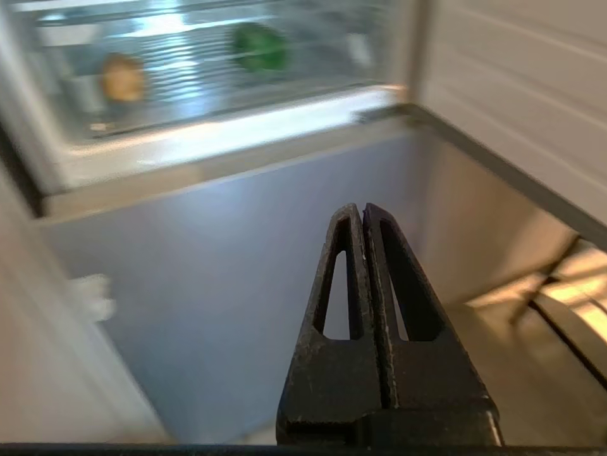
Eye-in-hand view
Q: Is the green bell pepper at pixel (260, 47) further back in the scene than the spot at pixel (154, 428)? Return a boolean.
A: False
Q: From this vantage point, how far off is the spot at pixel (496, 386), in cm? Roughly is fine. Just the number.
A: 108
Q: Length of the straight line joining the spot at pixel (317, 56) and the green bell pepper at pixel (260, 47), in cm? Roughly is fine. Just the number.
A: 9
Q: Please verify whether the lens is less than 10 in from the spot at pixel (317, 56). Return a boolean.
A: False
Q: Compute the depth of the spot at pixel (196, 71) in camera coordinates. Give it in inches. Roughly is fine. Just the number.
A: 24
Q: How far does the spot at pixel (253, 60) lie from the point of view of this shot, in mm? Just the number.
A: 614
